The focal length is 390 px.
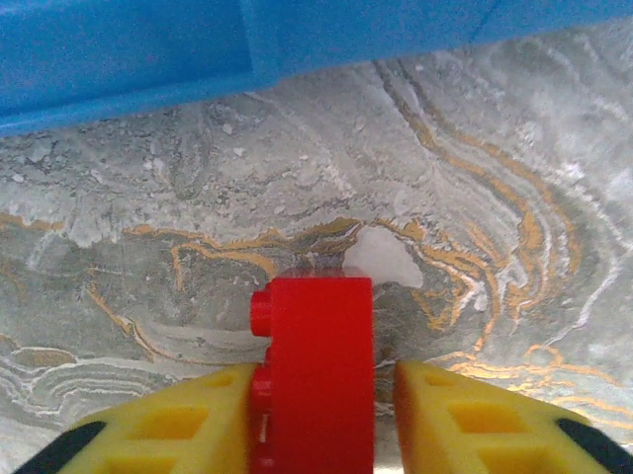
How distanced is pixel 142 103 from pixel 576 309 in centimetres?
11.6

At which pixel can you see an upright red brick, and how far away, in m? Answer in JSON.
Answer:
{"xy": [315, 337], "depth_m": 0.073}

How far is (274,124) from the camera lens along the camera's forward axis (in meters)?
0.10

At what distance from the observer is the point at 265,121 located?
104mm

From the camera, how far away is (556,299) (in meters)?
0.10

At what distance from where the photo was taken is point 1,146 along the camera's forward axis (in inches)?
4.11

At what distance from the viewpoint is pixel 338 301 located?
0.241 ft

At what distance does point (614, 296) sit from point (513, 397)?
0.183 ft

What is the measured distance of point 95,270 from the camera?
0.341 feet

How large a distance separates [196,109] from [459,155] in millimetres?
72

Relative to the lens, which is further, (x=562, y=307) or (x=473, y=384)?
(x=562, y=307)

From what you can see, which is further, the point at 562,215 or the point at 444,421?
the point at 562,215

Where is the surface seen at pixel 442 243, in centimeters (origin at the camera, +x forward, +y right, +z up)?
(10.3, 3.2, -0.2)

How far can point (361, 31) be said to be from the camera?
2.61 inches

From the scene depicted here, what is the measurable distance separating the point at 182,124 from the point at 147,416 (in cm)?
7.2

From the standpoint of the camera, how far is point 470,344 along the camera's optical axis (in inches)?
4.04

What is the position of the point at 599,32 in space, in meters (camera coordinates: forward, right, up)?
(0.103, 0.075, 0.055)
